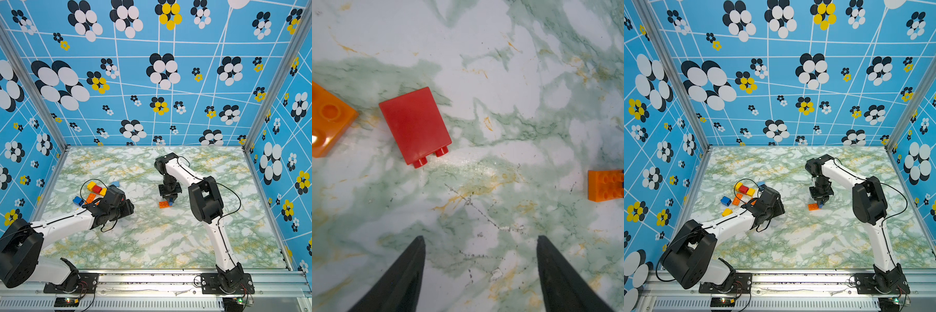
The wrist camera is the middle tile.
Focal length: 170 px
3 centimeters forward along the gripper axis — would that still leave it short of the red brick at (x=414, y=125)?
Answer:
yes
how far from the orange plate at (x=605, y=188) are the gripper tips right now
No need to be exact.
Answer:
17 centimeters
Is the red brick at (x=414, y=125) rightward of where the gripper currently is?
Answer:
no
